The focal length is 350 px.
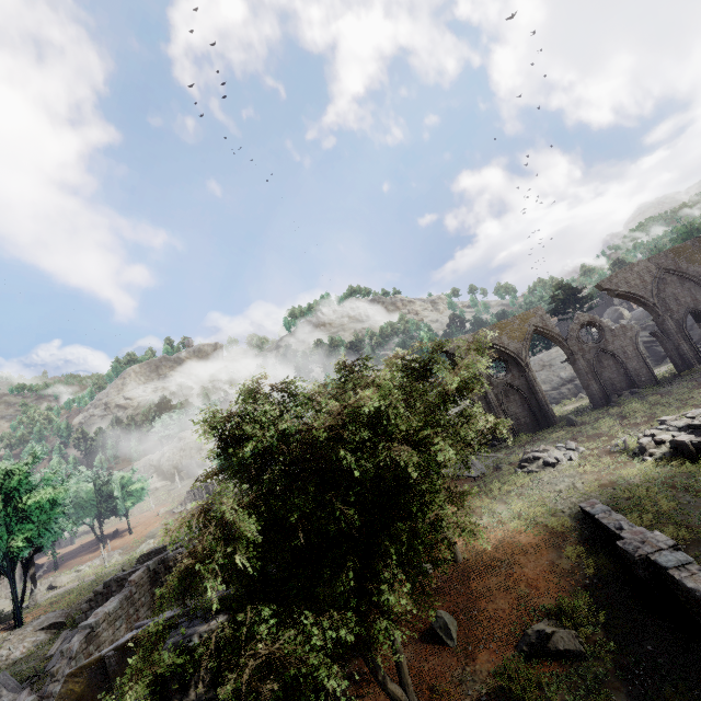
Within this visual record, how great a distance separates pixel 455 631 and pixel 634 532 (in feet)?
22.8

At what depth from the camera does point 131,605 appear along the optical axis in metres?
18.4

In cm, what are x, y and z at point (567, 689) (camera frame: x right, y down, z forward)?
(561, 874, 904)

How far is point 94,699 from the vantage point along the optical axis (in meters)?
11.5

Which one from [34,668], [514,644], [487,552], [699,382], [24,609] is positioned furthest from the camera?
[24,609]

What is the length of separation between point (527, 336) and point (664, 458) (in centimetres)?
1482

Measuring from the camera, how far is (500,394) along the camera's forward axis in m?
30.3

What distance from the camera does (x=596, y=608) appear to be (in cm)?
1101

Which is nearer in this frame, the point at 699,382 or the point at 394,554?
the point at 394,554

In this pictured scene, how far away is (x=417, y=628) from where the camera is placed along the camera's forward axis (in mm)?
12727

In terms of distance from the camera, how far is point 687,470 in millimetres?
16031

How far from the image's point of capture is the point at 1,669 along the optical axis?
61.6 ft

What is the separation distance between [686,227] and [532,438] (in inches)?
1632

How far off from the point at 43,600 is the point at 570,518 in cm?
4016

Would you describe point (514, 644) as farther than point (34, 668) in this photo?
No

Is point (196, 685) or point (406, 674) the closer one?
point (196, 685)

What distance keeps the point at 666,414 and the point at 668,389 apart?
17.1 ft

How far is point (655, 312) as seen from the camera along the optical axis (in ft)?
97.1

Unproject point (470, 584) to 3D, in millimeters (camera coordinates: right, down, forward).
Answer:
(4799, 9356, 14023)

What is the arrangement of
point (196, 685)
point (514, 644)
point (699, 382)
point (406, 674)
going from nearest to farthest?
point (196, 685), point (406, 674), point (514, 644), point (699, 382)

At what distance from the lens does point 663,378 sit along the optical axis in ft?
101

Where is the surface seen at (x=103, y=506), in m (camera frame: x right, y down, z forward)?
(-36.42, 23.02, 51.69)

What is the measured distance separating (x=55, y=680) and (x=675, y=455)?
29022mm
